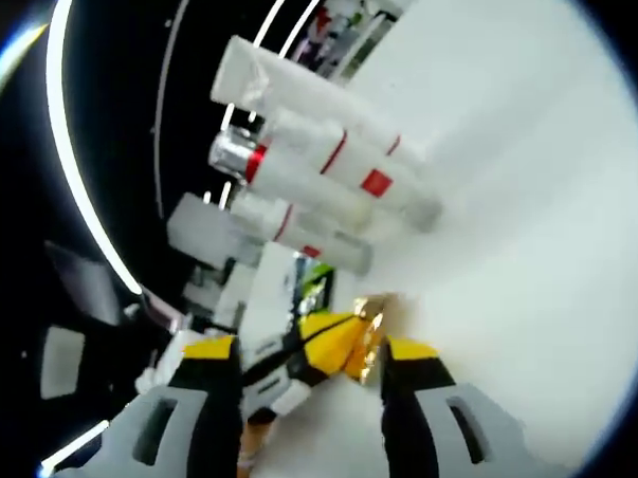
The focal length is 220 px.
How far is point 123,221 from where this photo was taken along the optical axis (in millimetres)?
2754

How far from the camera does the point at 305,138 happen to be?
0.11 meters

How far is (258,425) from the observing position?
0.473 feet

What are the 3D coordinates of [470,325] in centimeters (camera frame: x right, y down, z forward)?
(7.5, 4.2, 8.7)

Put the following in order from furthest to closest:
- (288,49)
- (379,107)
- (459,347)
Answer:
(288,49) → (379,107) → (459,347)

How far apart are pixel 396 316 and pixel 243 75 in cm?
20.0

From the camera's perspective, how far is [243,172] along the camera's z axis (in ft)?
0.63

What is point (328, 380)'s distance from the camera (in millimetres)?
166

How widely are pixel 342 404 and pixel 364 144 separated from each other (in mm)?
181

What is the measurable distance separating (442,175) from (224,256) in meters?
4.54

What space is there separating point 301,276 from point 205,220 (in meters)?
4.53

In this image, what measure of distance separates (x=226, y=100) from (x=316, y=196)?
0.379 feet

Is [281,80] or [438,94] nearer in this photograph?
[281,80]

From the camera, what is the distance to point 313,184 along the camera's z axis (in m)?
0.20

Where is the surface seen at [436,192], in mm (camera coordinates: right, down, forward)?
(86, -34, 146)

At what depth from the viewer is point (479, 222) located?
0.10 metres

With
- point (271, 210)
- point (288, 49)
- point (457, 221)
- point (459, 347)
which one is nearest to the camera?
point (459, 347)

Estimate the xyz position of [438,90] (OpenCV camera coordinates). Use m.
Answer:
(0.131, -0.161, 0.179)

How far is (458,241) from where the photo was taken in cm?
11.5

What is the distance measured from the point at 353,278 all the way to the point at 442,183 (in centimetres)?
11.4

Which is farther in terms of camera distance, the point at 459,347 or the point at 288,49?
the point at 288,49

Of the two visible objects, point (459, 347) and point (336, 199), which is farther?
point (336, 199)

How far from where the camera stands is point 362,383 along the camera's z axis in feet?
0.41
